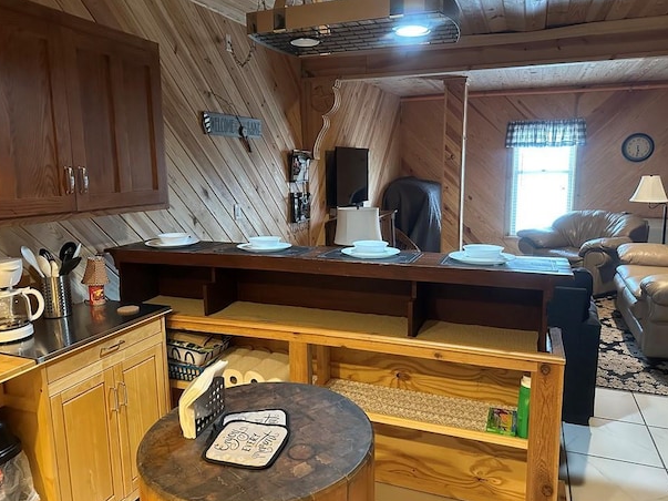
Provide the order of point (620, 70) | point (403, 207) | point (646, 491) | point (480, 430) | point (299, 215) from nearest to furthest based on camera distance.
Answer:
1. point (480, 430)
2. point (646, 491)
3. point (299, 215)
4. point (620, 70)
5. point (403, 207)

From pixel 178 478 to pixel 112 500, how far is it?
3.58 feet

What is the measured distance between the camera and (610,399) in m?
3.33

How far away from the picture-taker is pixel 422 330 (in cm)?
218

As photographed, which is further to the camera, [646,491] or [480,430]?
[646,491]

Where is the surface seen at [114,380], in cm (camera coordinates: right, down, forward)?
(-92, 55, 210)

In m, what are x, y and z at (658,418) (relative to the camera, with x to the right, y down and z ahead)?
(2.02, 1.04, 3.09)

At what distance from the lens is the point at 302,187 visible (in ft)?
15.4

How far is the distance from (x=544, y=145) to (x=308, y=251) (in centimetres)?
614

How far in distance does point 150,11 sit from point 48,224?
4.53 ft

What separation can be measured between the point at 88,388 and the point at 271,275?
3.29 ft

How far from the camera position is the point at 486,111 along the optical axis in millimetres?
7697

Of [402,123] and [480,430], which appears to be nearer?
[480,430]

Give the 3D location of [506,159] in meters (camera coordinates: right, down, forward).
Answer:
(2.69, -1.42, 7.72)

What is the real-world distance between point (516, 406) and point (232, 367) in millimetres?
1363

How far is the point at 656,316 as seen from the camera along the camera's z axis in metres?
3.74

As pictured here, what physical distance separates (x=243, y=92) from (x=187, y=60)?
2.03 ft

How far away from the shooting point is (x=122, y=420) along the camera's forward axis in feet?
7.04

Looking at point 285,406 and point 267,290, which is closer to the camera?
point 285,406

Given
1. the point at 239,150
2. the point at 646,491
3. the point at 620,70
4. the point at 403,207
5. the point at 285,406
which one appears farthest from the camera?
the point at 403,207

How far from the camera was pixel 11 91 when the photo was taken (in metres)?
1.76

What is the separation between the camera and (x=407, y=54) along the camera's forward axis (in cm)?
400

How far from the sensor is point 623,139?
23.1 ft
